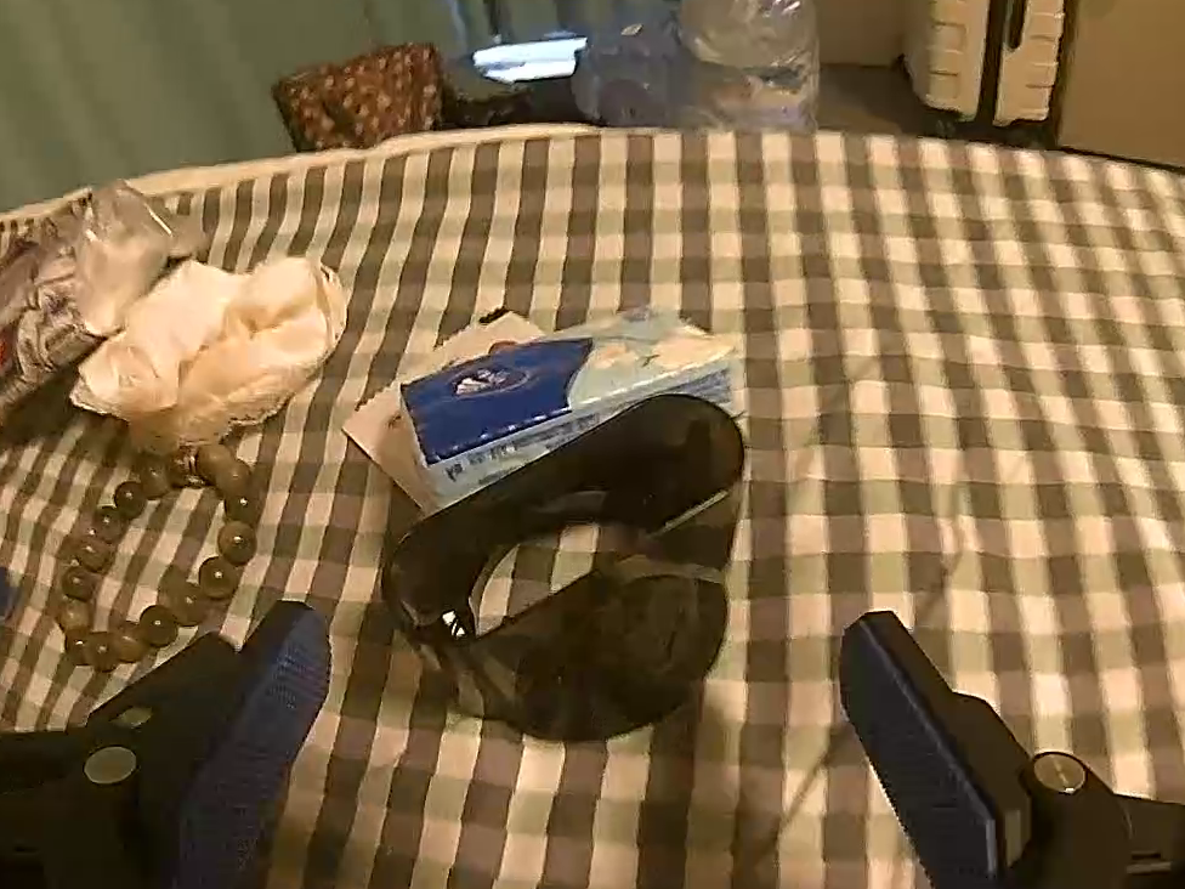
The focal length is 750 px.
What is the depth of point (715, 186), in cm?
23.5
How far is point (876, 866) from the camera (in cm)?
11.8
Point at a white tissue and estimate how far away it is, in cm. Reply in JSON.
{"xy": [207, 355], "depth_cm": 20.3}
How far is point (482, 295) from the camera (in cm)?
23.3
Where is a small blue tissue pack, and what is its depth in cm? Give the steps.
Pixel: (489, 414)
Endpoints: (416, 443), (731, 344)
Apparent size = sqrt((731 - 416)^2 + (443 - 344)^2) = 330 px
True size: about 7.2 cm
Depth = focal length * true size / apparent size = 750 * 7.2 / 330 = 16.4 cm
